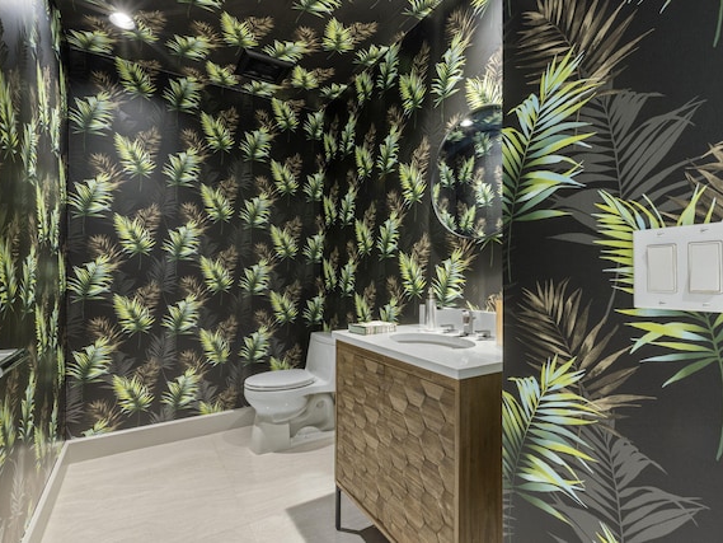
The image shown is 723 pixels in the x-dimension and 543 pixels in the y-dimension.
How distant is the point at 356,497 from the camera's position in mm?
1611

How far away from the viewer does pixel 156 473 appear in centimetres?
223

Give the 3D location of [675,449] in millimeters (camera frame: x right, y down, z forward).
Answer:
(440, 249, 536)

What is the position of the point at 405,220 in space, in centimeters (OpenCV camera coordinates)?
(26, -30, 221)

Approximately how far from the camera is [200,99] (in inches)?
108

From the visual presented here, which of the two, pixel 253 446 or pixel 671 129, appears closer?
pixel 671 129

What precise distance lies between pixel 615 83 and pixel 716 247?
29cm

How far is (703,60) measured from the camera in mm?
511

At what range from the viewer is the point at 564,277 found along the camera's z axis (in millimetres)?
669

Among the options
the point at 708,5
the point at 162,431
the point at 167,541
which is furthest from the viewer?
the point at 162,431

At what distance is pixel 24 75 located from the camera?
1463mm

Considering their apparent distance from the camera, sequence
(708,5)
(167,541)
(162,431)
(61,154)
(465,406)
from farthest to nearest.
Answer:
(162,431) > (61,154) > (167,541) > (465,406) > (708,5)

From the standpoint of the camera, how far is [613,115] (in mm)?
603

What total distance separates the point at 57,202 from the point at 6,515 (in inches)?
60.1

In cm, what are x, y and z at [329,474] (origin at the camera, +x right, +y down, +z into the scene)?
(-19, 120, 222)

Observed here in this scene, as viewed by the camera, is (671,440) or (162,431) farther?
(162,431)

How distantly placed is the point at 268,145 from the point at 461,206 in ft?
5.93

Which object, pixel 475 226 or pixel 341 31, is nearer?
pixel 475 226

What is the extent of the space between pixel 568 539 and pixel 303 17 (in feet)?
8.12

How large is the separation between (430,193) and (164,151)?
1.89 meters

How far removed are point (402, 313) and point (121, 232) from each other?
1.93m

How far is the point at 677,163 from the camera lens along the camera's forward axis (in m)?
0.53

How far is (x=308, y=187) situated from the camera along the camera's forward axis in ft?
10.3
